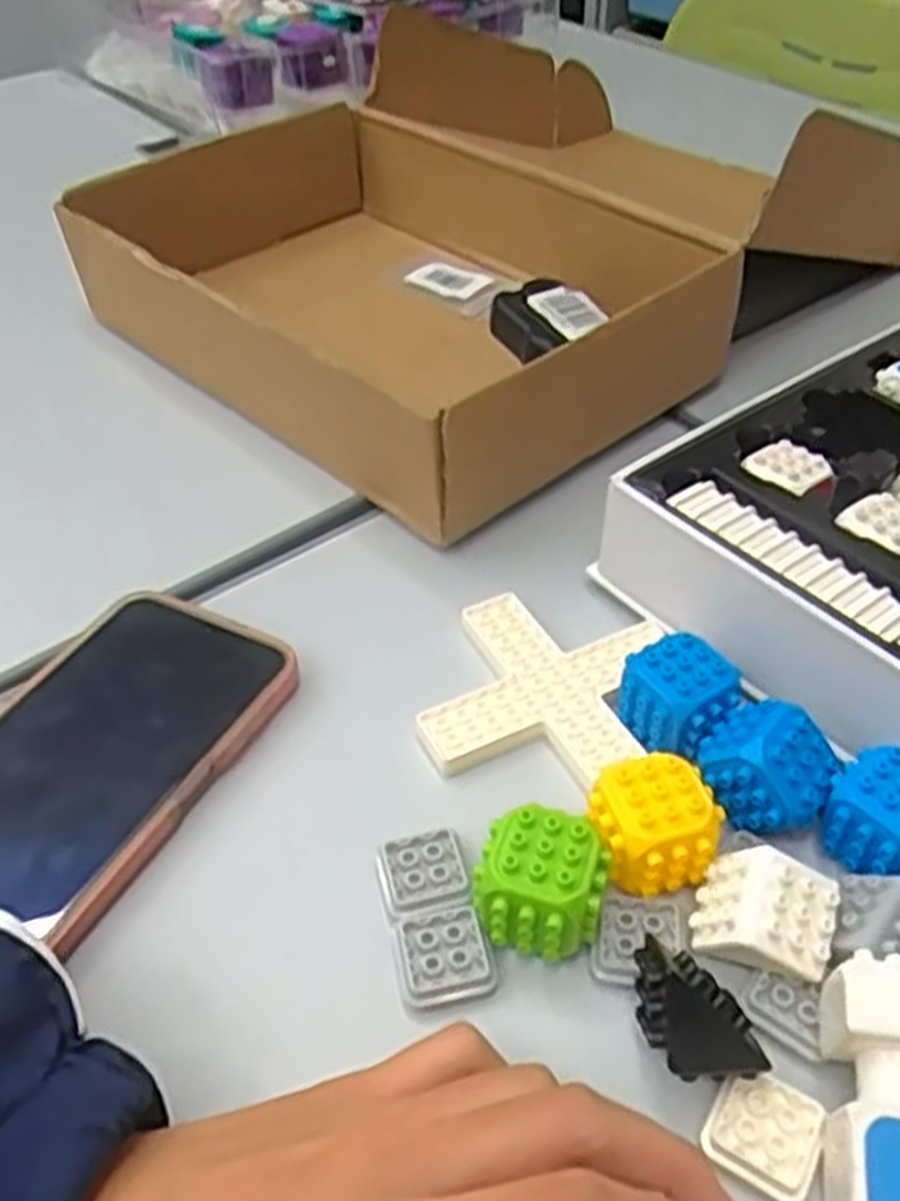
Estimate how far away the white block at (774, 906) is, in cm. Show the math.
Endpoints: (694, 892), (836, 929)
Physical size: about 4.2 cm
Size in pixels = sqrt((836 - 694)^2 + (929 - 892)^2) = 147 px
Focal length: about 1030 px
Depth = focal length * physical size / size in pixels = 1030 * 4.2 / 147 = 29.4 cm
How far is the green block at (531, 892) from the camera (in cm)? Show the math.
Endpoints: (541, 804), (542, 960)
Physical size: about 4.6 cm
Size in pixels = sqrt((542 - 541)^2 + (960 - 804)^2) = 156 px
Depth = focal length * physical size / size in pixels = 1030 * 4.6 / 156 = 30.4 cm
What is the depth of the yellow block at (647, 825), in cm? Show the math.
Endpoints: (655, 753), (655, 897)
Physical size: about 4.5 cm
Size in pixels = 897 - 753 = 144 px
Depth = focal length * physical size / size in pixels = 1030 * 4.5 / 144 = 32.2 cm
